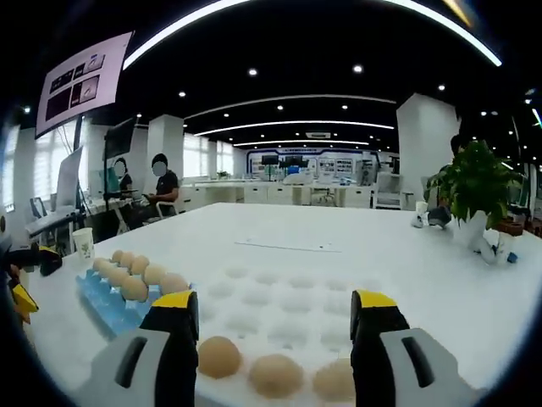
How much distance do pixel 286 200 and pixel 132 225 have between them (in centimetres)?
218.6

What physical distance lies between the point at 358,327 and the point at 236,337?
0.420ft

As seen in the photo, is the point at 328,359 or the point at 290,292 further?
the point at 290,292

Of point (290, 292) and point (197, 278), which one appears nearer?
point (290, 292)

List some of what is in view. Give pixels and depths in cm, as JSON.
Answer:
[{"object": "white tray", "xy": [296, 297], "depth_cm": 21.1}]

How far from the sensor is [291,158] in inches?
221.21

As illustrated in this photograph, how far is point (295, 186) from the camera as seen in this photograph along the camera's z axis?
8.877 feet

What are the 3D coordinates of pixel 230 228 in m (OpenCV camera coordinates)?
(-0.151, 0.063, 0.611)

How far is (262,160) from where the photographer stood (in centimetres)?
584.1

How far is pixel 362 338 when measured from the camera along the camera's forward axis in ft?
0.189

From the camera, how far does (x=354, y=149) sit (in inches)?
206.83

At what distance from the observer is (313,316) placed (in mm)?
173

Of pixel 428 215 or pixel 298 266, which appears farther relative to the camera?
pixel 428 215

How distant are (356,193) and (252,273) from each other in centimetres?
256.0

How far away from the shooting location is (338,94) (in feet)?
10.405

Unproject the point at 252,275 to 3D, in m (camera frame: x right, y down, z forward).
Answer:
(-0.033, 0.101, 0.264)

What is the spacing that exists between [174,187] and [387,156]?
612.1cm

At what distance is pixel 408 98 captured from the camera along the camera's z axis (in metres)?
2.233
